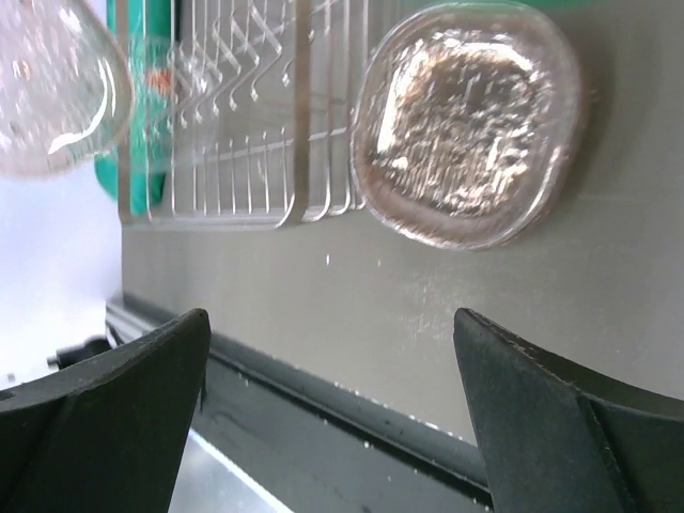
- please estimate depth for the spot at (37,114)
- 0.361 m
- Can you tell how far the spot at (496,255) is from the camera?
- 0.286 m
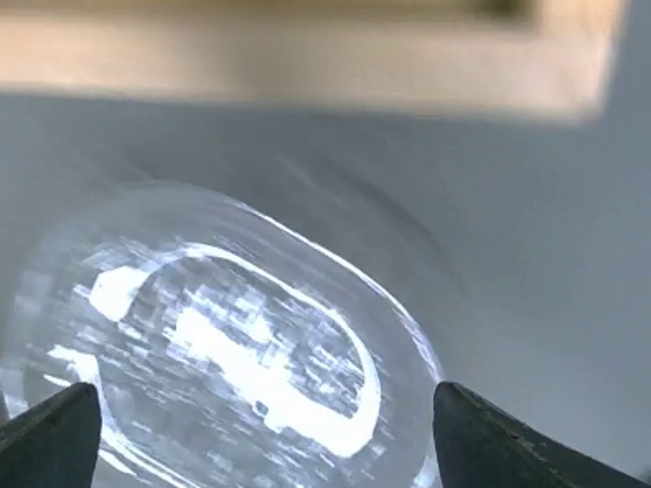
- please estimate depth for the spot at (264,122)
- 0.196 m
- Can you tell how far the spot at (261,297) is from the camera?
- 0.215 m
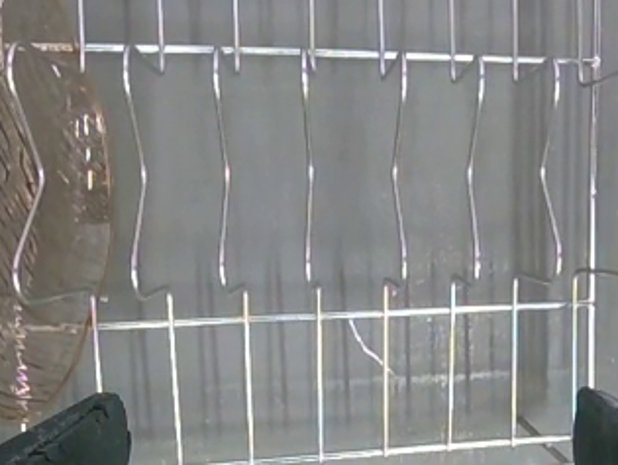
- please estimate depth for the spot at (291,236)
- 0.346 m
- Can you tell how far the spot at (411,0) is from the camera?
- 0.356 m
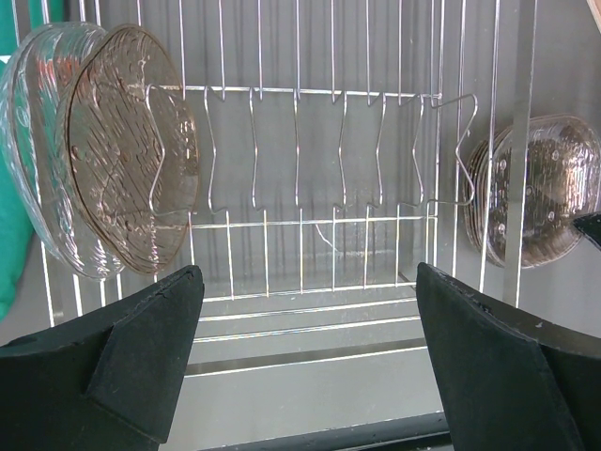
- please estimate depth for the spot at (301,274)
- 0.342 m
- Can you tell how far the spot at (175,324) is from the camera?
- 0.119 m
